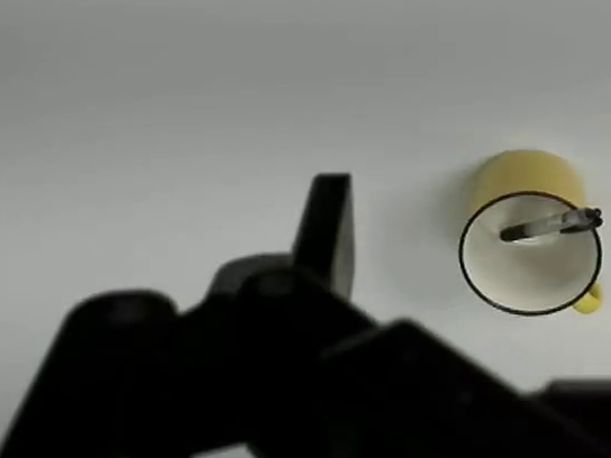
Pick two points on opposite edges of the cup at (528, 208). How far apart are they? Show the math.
True size: about 11.8 cm
Endpoints: (527, 149), (531, 314)
Size in the image = sqrt((531 - 527)^2 + (314 - 149)^2) = 165 px
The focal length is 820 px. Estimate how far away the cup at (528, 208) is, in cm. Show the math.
Distance from the camera = focal length * true size / size in the image = 820 * 11.8 / 165 = 58.6 cm
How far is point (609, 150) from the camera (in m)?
0.616
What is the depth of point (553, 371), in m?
0.694
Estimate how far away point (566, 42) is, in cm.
58.8
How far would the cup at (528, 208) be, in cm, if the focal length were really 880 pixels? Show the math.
Distance from the camera = focal length * true size / size in the image = 880 * 11.8 / 165 = 62.9 cm
